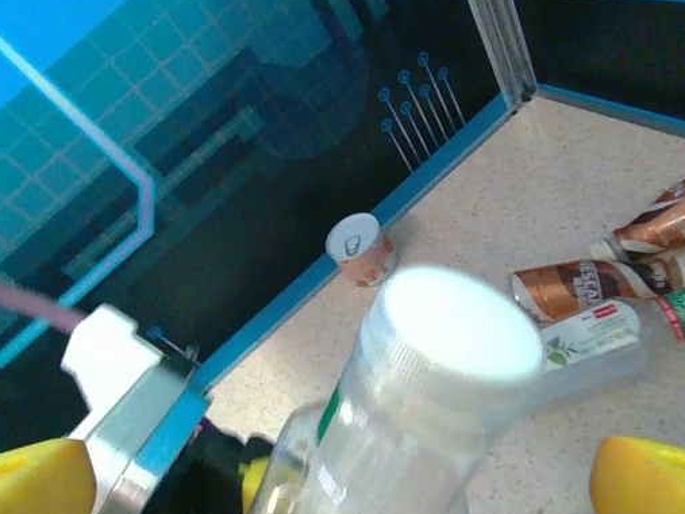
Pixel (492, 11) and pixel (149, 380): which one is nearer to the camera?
Pixel (149, 380) sits closer.
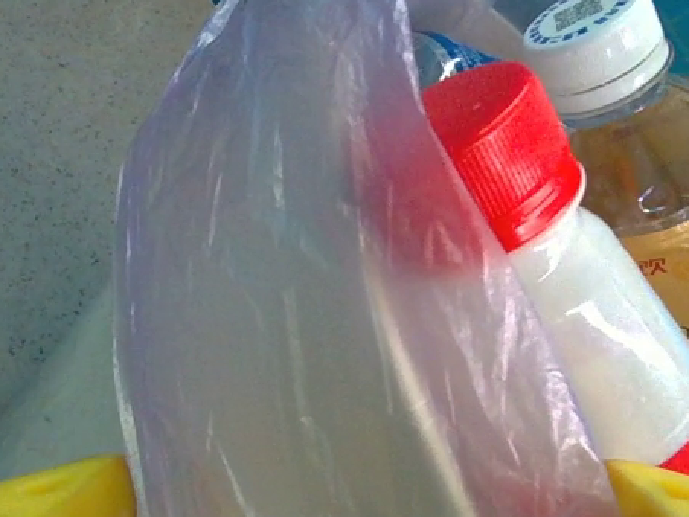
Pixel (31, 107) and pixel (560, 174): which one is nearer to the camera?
Pixel (560, 174) sits closer.
